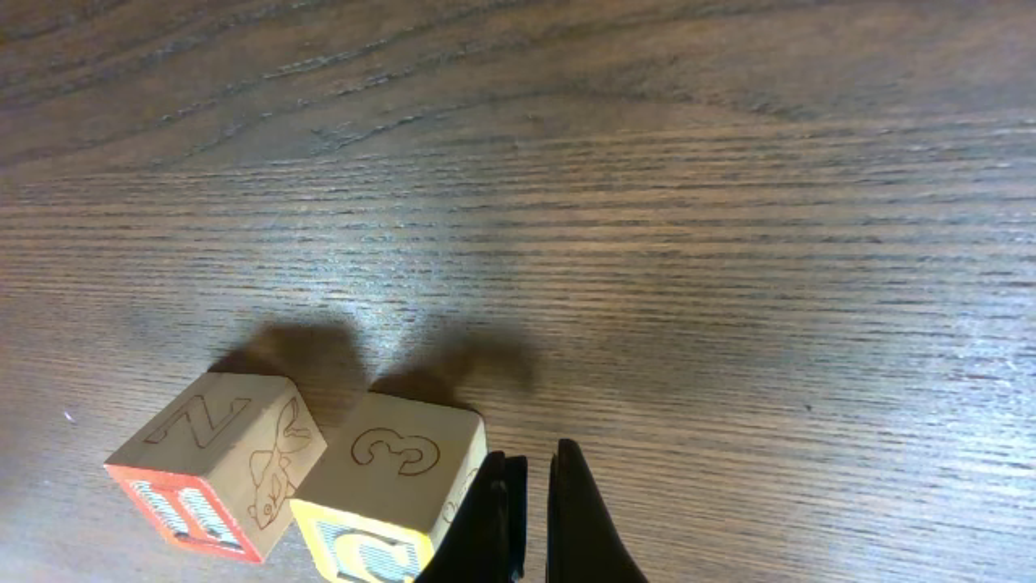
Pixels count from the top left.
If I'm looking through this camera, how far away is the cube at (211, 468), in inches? 4.2 in.
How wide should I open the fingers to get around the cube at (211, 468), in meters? 0.044 m.
